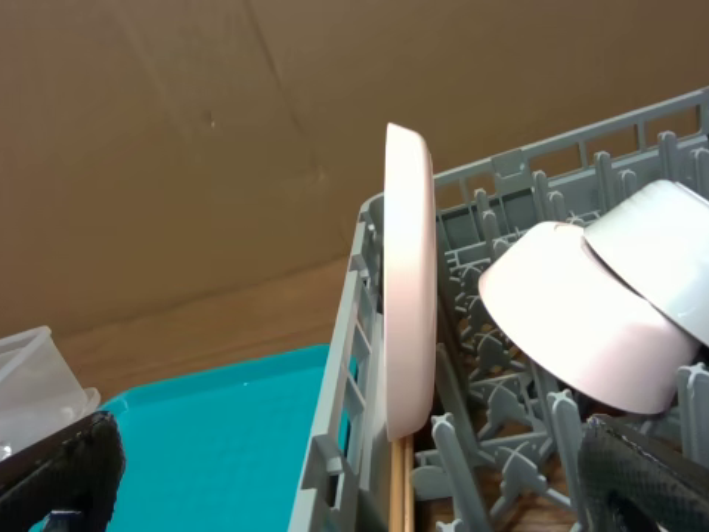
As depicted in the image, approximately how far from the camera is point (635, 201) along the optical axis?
246 millimetres

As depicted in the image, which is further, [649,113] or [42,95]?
[42,95]

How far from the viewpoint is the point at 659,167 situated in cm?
43.5

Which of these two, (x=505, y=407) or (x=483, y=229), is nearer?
(x=505, y=407)

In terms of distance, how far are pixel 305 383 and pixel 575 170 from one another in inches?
12.99

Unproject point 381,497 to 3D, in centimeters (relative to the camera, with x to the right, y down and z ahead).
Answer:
(1.5, 12.5, 25.9)

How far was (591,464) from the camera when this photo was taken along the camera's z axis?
91 millimetres

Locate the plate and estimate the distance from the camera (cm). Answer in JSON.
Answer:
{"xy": [409, 281], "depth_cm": 20.4}

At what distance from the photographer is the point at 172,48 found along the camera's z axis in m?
0.55

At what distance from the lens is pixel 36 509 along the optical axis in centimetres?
7.0

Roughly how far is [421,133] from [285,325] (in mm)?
275

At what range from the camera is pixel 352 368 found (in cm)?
31.7

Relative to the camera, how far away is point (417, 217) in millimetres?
208

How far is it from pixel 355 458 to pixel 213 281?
0.51 m

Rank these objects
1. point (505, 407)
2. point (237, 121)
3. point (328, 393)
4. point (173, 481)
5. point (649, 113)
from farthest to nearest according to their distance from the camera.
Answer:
point (237, 121)
point (649, 113)
point (173, 481)
point (505, 407)
point (328, 393)

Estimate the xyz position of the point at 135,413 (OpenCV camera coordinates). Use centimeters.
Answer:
(-22.9, 15.4, 49.7)

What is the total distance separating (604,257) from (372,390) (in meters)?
0.15

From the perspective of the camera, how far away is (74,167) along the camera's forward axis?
64.6 centimetres
